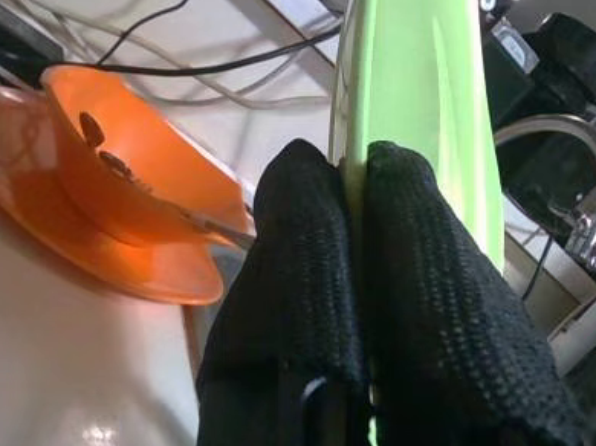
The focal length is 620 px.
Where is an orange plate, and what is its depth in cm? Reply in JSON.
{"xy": [0, 127], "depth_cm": 41.4}
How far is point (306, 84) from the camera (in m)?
0.697
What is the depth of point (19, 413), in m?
0.246
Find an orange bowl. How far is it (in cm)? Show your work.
Location: (101, 168)
Edges: (46, 96), (204, 238)
Size in pixels = √((204 − 46)² + (238 − 96)²) = 212 px
Actual size ≈ 13.1 cm
Depth = focal length × actual size / size in pixels = 620 × 13.1 / 212 = 38.3 cm
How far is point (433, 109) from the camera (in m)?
0.200
